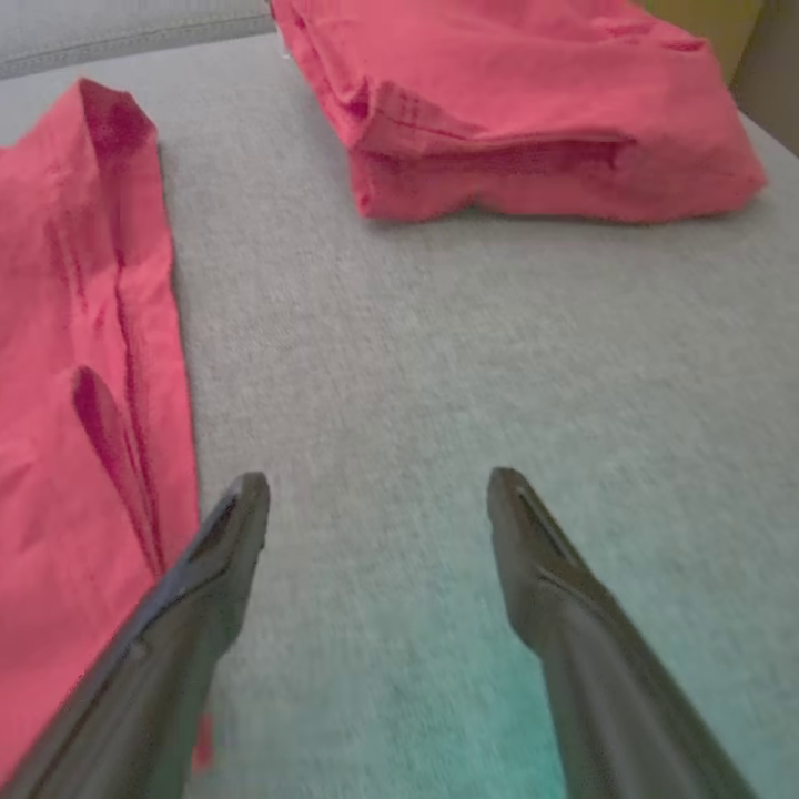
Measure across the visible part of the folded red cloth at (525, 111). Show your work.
Physical size: about 14.4 cm
Endpoints: (323, 111), (736, 111)
Size in pixels = 736 - 323 = 413 px
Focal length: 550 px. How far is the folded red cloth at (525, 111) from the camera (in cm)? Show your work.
Depth = focal length * physical size / size in pixels = 550 * 14.4 / 413 = 19.2 cm
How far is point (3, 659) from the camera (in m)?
0.114
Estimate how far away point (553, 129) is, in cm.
16.9
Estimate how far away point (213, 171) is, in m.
0.210
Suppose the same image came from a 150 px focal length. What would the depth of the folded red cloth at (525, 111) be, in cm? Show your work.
Depth = focal length * physical size / size in pixels = 150 * 14.4 / 413 = 5.2 cm
